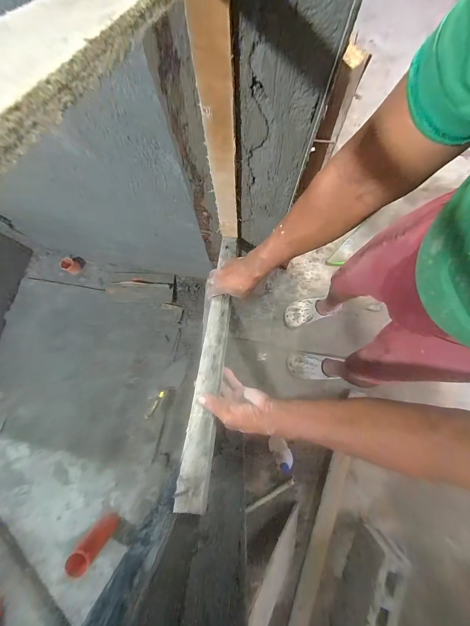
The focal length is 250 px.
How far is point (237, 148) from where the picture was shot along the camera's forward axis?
40.2 centimetres

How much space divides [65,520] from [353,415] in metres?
1.42

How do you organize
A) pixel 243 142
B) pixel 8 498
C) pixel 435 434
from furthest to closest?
pixel 8 498 → pixel 243 142 → pixel 435 434

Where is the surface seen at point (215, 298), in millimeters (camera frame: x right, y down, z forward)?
(-44, -34, 572)

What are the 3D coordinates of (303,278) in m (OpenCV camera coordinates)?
(0.356, -0.179, 1.309)

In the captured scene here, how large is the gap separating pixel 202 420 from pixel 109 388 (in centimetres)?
97.7

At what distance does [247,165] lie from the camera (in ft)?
1.43

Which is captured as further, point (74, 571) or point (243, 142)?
point (74, 571)

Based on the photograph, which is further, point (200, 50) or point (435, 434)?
point (435, 434)

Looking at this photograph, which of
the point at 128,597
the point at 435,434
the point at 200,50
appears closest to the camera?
the point at 128,597

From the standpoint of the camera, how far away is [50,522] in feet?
3.65

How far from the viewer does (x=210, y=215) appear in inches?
24.61

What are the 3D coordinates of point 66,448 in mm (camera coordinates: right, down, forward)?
(-803, 649, 1200)

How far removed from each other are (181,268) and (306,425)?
94.1 centimetres

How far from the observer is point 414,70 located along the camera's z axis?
0.20m

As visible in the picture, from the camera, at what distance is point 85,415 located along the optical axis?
1.19m

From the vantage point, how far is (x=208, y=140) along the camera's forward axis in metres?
0.39

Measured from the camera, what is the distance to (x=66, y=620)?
106.6cm

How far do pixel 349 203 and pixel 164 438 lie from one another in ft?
3.93

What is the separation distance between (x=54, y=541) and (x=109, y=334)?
91.0cm

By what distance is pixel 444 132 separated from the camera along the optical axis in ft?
0.67

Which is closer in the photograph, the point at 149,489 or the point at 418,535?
the point at 149,489

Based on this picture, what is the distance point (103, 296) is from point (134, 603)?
1187mm
